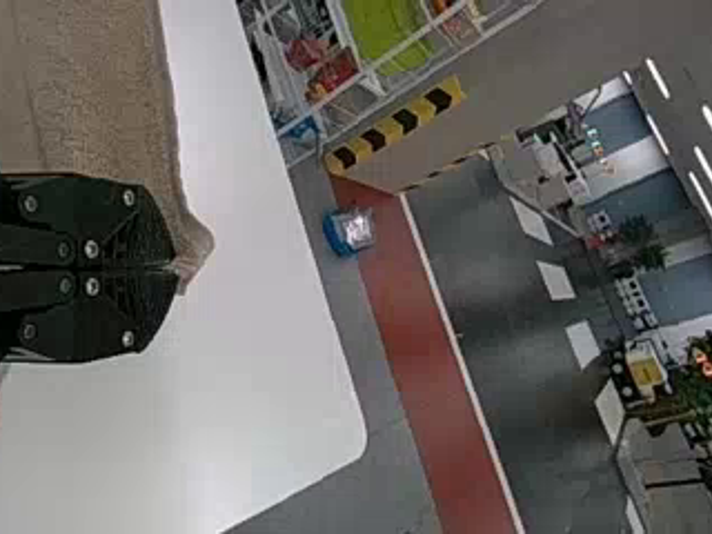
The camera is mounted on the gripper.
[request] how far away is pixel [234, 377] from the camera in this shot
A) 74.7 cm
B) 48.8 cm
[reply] B) 48.8 cm
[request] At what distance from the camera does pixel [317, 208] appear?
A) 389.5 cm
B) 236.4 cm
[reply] B) 236.4 cm
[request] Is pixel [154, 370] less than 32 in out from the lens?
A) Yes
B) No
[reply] A) Yes
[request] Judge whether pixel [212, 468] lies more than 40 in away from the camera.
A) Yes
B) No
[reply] B) No
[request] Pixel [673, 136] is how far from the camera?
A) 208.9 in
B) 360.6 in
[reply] B) 360.6 in
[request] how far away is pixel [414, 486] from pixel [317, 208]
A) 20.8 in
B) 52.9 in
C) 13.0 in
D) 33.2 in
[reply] B) 52.9 in
